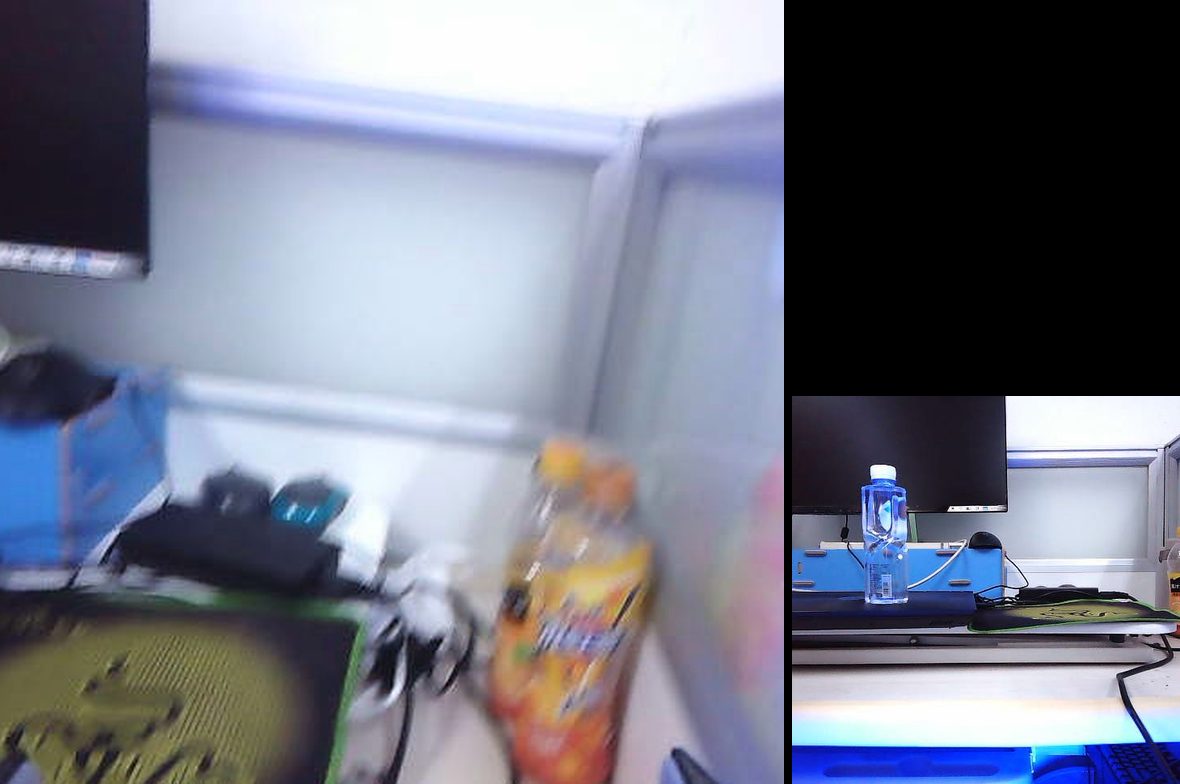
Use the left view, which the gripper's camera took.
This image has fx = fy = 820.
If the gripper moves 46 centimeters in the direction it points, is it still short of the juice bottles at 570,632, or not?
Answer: no
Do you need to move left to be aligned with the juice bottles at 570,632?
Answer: no
